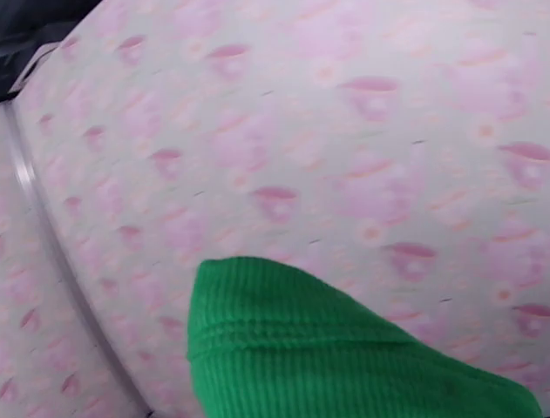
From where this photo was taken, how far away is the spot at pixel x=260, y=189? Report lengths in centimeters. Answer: ~49.1 cm
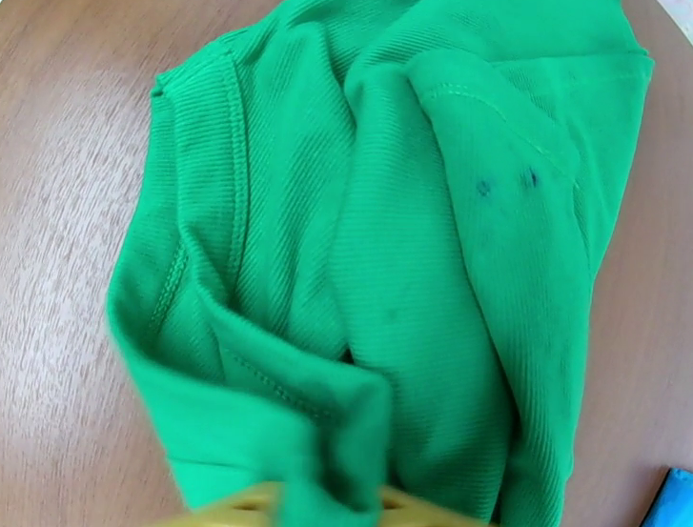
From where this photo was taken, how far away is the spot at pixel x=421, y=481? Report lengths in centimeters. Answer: ~10.5 cm
